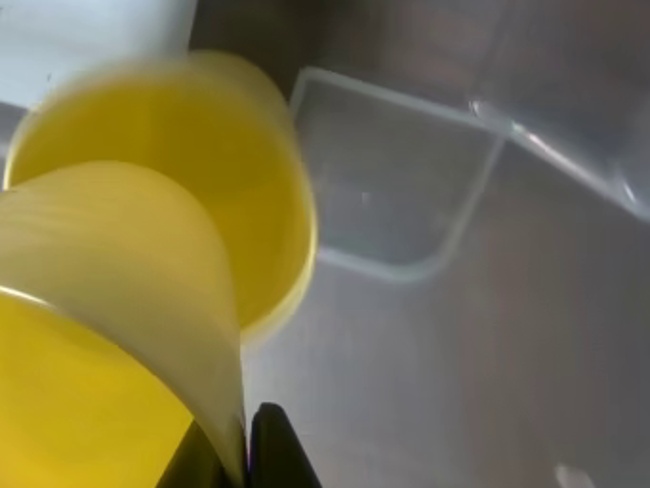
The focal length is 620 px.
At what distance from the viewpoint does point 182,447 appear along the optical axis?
0.261 ft

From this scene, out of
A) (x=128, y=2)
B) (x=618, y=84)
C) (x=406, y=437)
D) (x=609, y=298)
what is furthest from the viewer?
(x=406, y=437)

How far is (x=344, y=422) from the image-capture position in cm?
29.2

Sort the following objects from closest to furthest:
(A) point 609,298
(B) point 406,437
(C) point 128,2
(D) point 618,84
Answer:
(C) point 128,2 < (D) point 618,84 < (A) point 609,298 < (B) point 406,437

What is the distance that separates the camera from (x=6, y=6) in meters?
0.205

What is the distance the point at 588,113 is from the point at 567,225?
1.71 inches

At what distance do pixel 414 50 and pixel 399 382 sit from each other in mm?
143

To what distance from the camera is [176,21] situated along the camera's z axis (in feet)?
0.690

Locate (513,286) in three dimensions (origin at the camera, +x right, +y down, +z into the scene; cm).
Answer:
(7.4, 1.7, 26.2)

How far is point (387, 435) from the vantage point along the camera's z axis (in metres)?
0.296

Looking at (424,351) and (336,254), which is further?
(424,351)

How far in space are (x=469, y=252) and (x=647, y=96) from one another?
0.265 ft

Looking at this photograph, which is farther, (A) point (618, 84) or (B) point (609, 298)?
(B) point (609, 298)

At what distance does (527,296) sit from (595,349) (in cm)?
4.0

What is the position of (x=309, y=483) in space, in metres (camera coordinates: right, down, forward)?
(-0.002, 0.027, 0.072)

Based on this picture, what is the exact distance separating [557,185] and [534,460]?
135 millimetres

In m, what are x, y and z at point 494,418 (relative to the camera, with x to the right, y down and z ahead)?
(0.074, 0.078, 0.292)

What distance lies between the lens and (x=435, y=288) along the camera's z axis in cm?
26.2

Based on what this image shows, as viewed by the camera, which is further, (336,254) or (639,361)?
(639,361)

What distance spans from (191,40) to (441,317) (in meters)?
0.150

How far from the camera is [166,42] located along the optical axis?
213mm

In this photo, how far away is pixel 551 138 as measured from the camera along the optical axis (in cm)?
23.5

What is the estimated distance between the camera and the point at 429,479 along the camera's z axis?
0.308 metres
